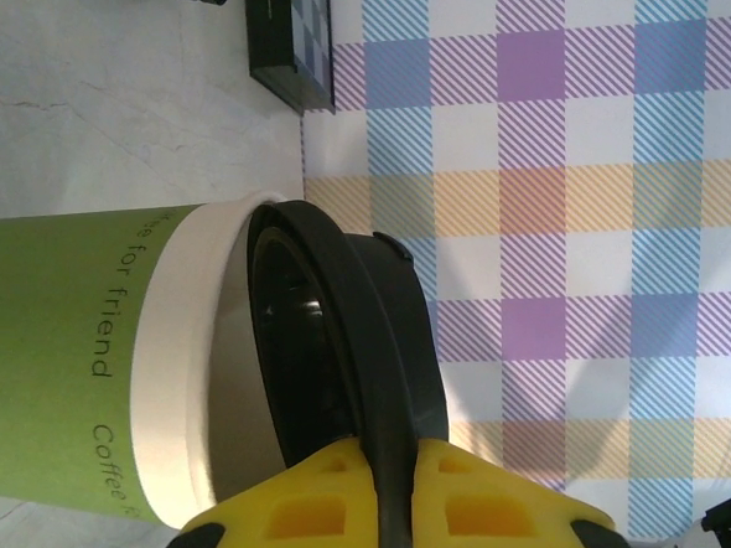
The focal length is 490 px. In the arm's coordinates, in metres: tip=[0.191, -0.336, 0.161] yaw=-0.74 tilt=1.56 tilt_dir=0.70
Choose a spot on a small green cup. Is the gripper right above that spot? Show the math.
Small green cup: at (87, 358)
Going straight down, the gripper lands at: (177, 478)
Offset right in the picture ≈ -0.022 m
Offset up in the picture ≈ 0.011 m
Picture right, in the arm's axes = (cos(yaw), sin(yaw)) = (cos(-0.74), sin(-0.74)) = (0.738, -0.674)
Picture up, in the arm's axes = (-sin(yaw), cos(yaw)) = (0.674, 0.738)
Move = offset right * picture right + offset up * picture up = -0.022 * (0.738, -0.674) + 0.011 * (0.674, 0.738) = (-0.009, 0.023) m
Goal = tip + move = (0.191, -0.336) + (-0.009, 0.023) = (0.182, -0.313) m
Distance to move = sqrt((-0.009)^2 + 0.023^2) = 0.025 m
Lined up (within 0.02 m)? 0.025 >= 0.02, so no
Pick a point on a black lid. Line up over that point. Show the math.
Black lid: at (359, 335)
Going straight down, the gripper lands at: (177, 478)
Offset right in the picture ≈ -0.032 m, ignoring height (the point only appears right of the landing spot because of the viewpoint)
Offset up in the picture ≈ 0.002 m
Picture right, in the arm's axes = (cos(yaw), sin(yaw)) = (cos(-0.74), sin(-0.74)) = (0.738, -0.674)
Picture up, in the arm's axes = (-sin(yaw), cos(yaw)) = (0.674, 0.738)
Move = offset right * picture right + offset up * picture up = -0.032 * (0.738, -0.674) + 0.002 * (0.674, 0.738) = (-0.022, 0.023) m
Goal = tip + move = (0.191, -0.336) + (-0.022, 0.023) = (0.169, -0.313) m
Distance to move = sqrt((-0.022)^2 + 0.023^2) = 0.032 m
Already lined up (within 0.02 m)? 0.032 >= 0.02, so no
